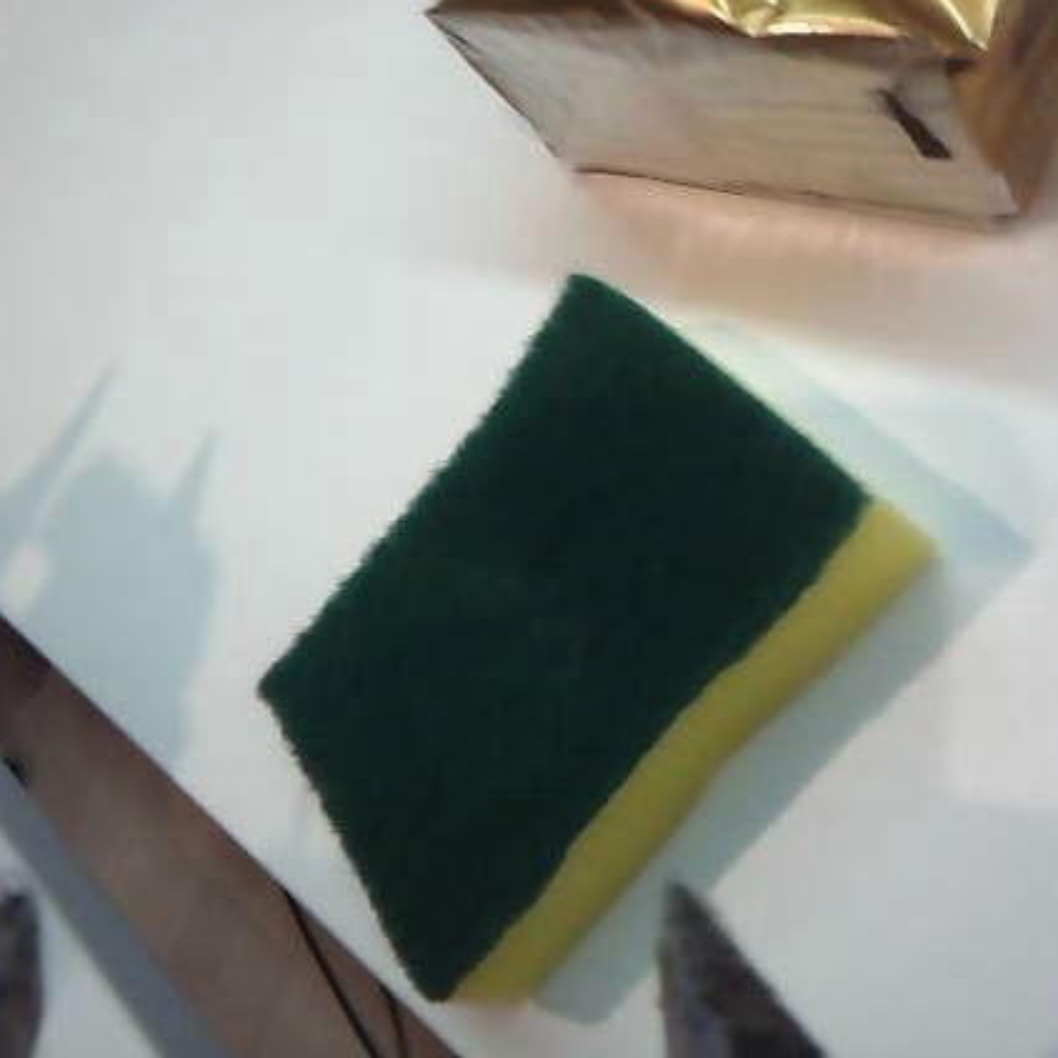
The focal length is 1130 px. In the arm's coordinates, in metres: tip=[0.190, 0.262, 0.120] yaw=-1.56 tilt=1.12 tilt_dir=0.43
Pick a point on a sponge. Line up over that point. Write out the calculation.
Sponge: pixel (599, 636)
Going straight down, the gripper lands at: (846, 933)
Gap right in the picture ~ -0.023 m
Gap up in the picture ~ 0.040 m
Picture right, in the arm's axes = (cos(yaw), sin(yaw)) = (cos(-1.56), sin(-1.56)) = (0.011, -1.000)
Picture up, in the arm's axes = (-sin(yaw), cos(yaw)) = (1.000, 0.011)
Move = gap right * picture right + gap up * picture up = -0.023 * (0.011, -1.000) + 0.040 * (1.000, 0.011) = (0.040, 0.023) m
Goal = tip + move = (0.190, 0.262) + (0.040, 0.023) = (0.230, 0.285) m
Distance to move = sqrt(0.040**2 + 0.023**2) = 0.046 m
Lined up to begin with (within 0.02 m)? 0.046 >= 0.02, so no
